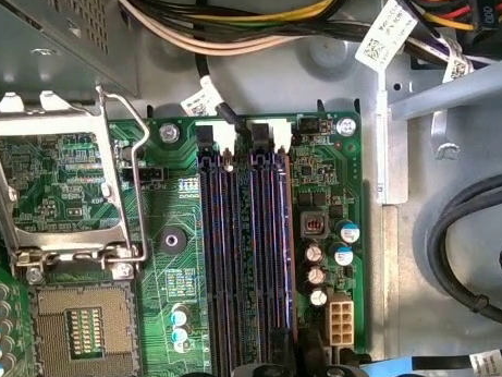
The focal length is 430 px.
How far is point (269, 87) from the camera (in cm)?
18.4
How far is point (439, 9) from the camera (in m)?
0.155
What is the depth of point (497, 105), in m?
0.195
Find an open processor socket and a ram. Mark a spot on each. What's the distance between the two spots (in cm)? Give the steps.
Open processor socket: pixel (81, 324), depth ≈ 17.7 cm
Ram: pixel (286, 258), depth ≈ 16.8 cm
Difference in the image plane ≈ 8.9 cm
Depth difference = 17.7 − 16.8 = 0.9 cm
Straight-line distance = √(difference in the image plane² + depth difference²) = √(8.9² + 0.9²) = 8.9 cm
